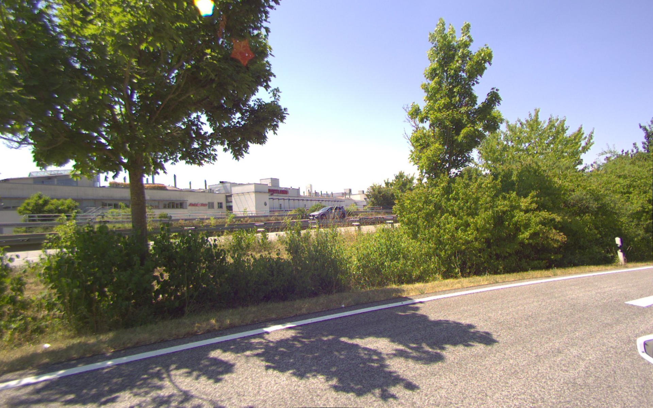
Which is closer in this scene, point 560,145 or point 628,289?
point 628,289

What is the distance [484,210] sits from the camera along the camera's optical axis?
30.7ft

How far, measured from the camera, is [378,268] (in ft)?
28.5

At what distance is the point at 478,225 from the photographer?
9554 millimetres

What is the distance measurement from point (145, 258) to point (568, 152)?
18.7 m

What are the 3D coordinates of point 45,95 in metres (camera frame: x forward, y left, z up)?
(3.67, 3.11, 1.17)

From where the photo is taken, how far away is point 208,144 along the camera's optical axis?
21.7 ft

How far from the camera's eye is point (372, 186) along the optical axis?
169 ft

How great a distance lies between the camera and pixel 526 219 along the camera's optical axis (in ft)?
33.3

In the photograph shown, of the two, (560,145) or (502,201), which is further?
(560,145)

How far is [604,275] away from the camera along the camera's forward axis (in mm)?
8018

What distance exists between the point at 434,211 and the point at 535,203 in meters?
4.56

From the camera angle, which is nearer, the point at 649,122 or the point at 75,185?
the point at 649,122

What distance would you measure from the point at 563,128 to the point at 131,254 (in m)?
20.2

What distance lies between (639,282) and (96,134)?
421 inches

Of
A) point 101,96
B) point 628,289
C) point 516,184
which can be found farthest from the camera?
point 516,184

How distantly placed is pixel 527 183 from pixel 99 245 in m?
13.0

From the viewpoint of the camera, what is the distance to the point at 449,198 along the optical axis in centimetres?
1029

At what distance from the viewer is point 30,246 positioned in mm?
6220

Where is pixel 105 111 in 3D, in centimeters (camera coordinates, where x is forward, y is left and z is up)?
(589, 392, 160)

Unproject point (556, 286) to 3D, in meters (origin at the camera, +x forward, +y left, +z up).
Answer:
(6.70, -4.55, -1.53)

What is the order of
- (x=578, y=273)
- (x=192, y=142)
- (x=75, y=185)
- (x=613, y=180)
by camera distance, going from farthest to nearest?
(x=75, y=185) > (x=613, y=180) > (x=578, y=273) > (x=192, y=142)

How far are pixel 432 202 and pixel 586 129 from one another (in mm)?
12454
